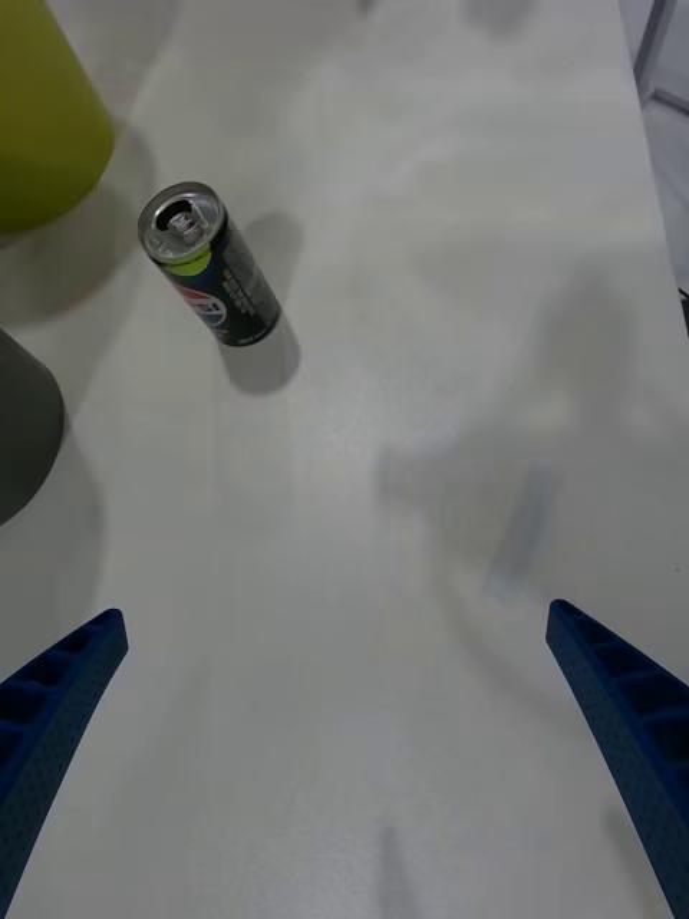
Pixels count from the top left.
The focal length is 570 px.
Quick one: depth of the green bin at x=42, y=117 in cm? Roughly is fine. 41 centimeters
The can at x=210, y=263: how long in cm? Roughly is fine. 11 centimeters
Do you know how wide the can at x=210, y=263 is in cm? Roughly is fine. 5 centimeters
